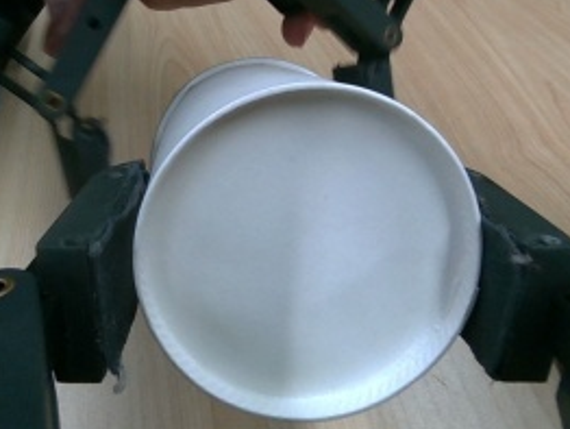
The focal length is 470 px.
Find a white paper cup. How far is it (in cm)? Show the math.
Location: (307, 240)
Endpoints: (143, 207), (473, 294)
Size in pixels = √((473 - 143)² + (294 - 207)²) = 341 px
Actual size ≈ 5.7 cm
Depth = focal length × actual size / size in pixels = 470 × 5.7 / 341 = 7.9 cm
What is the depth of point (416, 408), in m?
0.180
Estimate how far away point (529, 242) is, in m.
0.070
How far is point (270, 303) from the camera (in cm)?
8.0
